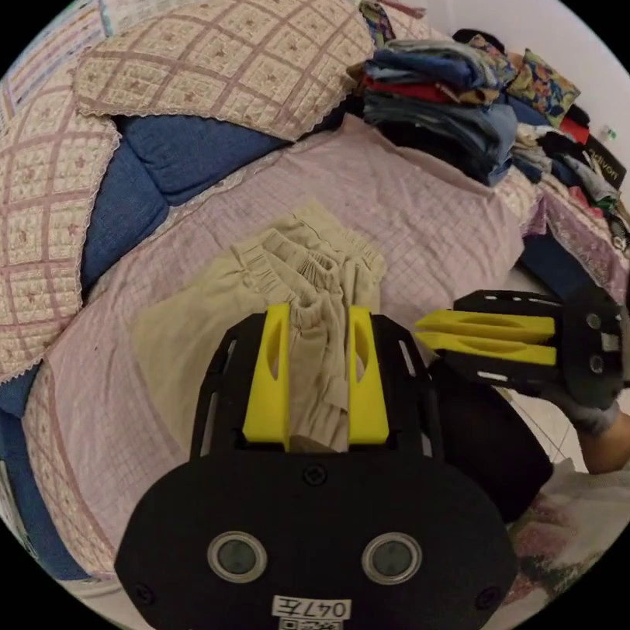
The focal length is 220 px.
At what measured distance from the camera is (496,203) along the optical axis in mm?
515

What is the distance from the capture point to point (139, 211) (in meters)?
0.554

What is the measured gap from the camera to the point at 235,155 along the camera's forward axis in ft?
2.098

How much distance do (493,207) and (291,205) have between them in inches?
25.93

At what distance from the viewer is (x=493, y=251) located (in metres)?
0.469

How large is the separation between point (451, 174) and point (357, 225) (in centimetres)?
43.3

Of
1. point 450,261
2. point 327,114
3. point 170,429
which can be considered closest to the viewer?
point 170,429

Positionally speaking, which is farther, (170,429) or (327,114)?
(327,114)

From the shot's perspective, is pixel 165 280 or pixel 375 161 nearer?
pixel 165 280

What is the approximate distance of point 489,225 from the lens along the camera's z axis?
494mm

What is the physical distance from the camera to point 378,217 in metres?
0.528

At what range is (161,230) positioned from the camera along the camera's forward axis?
60.9cm

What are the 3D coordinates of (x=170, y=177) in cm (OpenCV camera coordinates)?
(-51.8, -48.2, 57.9)

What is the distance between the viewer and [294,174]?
0.636 meters

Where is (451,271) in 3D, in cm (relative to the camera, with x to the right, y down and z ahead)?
(32.1, -10.1, 44.5)

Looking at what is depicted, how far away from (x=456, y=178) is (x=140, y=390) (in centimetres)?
104.2

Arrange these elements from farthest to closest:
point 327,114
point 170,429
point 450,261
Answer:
1. point 327,114
2. point 450,261
3. point 170,429

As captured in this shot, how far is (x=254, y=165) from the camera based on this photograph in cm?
70.5

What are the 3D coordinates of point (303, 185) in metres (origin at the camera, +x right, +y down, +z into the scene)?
(-0.036, -0.399, 0.605)

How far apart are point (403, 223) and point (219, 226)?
1.671 feet

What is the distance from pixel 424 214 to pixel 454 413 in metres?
0.498

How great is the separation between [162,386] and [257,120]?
2.812 feet

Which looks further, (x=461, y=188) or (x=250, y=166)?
(x=250, y=166)
